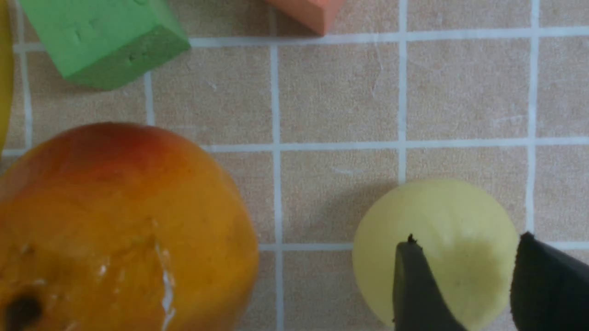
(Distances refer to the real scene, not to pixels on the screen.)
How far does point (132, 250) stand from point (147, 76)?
3.70 inches

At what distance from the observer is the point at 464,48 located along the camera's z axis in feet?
0.525

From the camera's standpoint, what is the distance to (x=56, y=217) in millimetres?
86

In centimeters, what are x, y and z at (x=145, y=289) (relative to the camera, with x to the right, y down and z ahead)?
(-3.4, 2.5, 8.9)

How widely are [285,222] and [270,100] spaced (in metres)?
0.048

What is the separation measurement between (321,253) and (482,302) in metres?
0.060

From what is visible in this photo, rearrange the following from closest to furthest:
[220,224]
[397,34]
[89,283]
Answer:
[89,283] → [220,224] → [397,34]

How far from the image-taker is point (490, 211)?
0.134 m

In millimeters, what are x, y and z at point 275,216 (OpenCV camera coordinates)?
(-11, 17, 165)

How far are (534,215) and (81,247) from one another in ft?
0.512

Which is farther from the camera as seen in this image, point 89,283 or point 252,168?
point 252,168

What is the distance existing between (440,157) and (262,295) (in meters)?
0.089

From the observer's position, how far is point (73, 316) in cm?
8.1

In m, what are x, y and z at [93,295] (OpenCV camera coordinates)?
(-0.041, 0.024, 0.083)

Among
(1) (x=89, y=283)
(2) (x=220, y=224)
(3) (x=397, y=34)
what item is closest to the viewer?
(1) (x=89, y=283)

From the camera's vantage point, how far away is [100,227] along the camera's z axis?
0.087 metres

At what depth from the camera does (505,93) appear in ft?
0.528

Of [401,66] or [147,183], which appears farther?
[401,66]

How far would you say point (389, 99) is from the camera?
0.528 feet

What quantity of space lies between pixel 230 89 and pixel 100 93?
51mm

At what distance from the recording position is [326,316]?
168 millimetres

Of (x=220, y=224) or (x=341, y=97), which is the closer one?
(x=220, y=224)

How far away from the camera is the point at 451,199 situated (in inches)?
5.22
